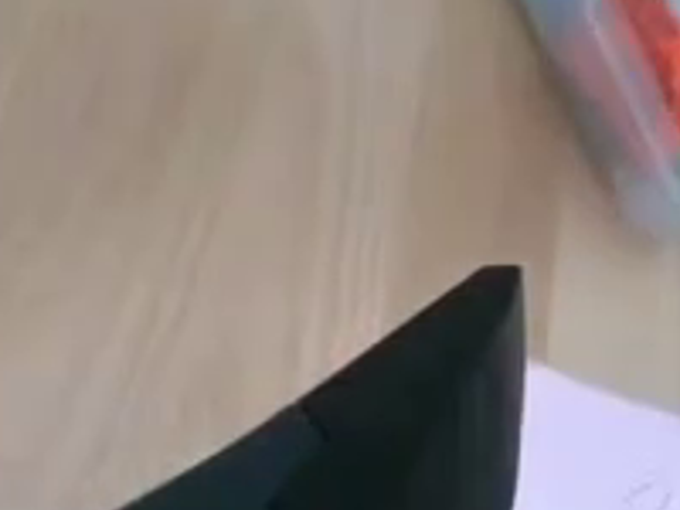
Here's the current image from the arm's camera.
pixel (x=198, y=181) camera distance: 26.3 cm
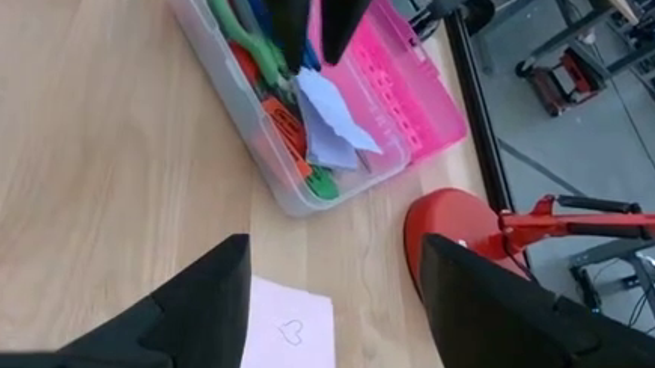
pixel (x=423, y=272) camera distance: 10.7 cm
